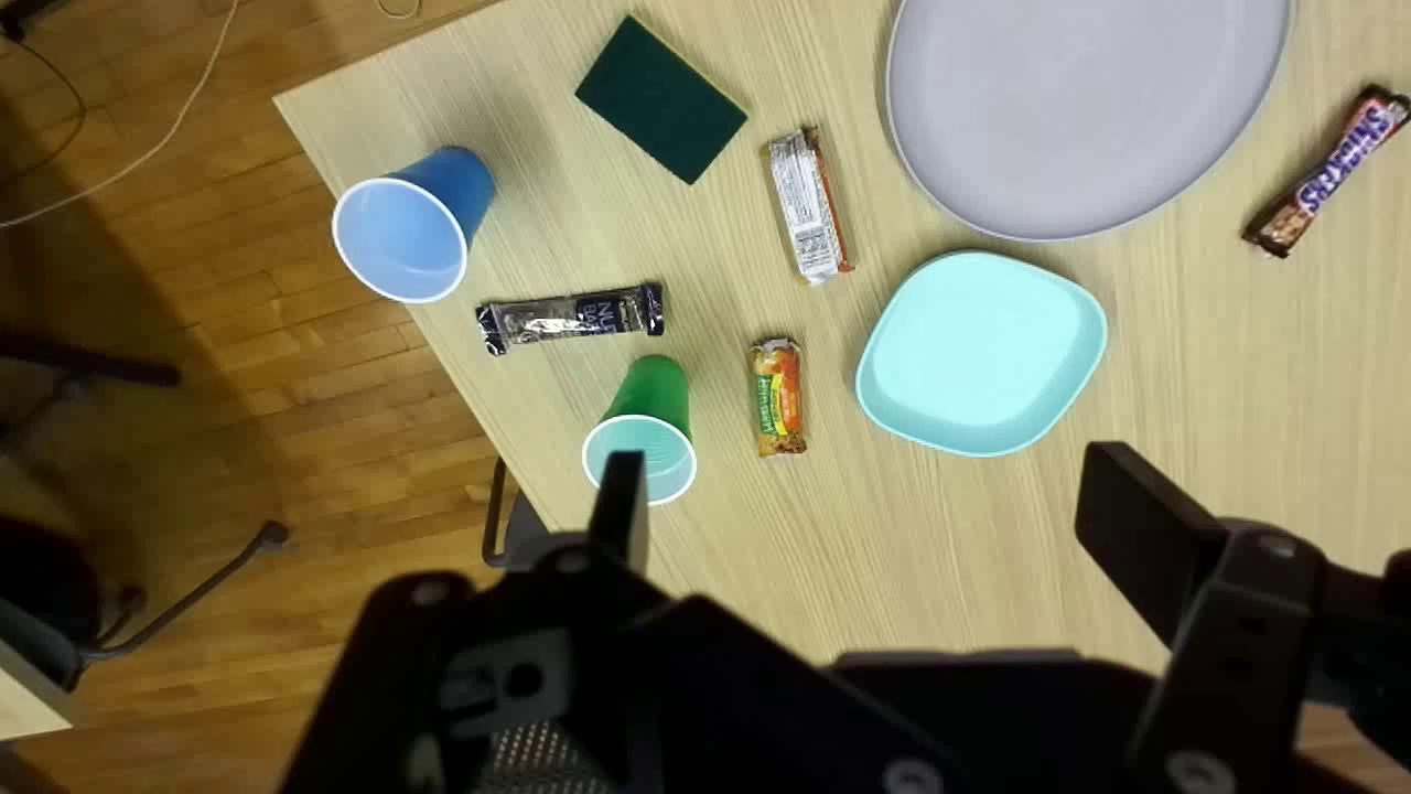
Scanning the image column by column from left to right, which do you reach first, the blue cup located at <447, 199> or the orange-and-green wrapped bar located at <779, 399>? The blue cup
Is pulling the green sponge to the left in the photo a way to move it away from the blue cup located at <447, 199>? No
